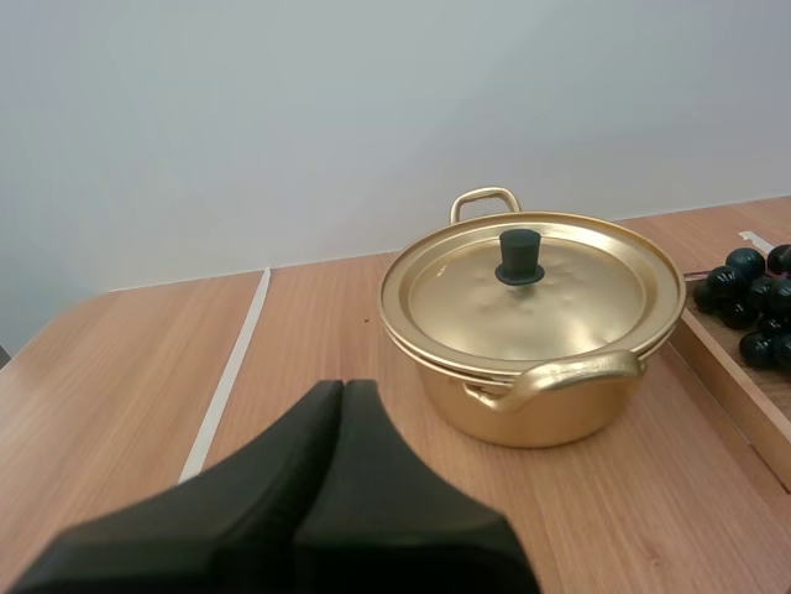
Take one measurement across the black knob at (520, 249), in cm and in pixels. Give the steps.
Actual size ≈ 3.1 cm
Opposite edges: (520, 229), (520, 285)
Apparent size = 285 − 229 = 56 px
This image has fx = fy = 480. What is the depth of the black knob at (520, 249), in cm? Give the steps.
Depth = focal length × actual size / apparent size = 480 × 3.1 / 56 = 26.6 cm
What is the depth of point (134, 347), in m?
0.418
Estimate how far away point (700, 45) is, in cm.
40.4
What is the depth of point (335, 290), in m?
0.451
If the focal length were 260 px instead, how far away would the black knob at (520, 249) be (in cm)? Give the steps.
Depth = focal length × actual size / apparent size = 260 × 3.1 / 56 = 14.4 cm
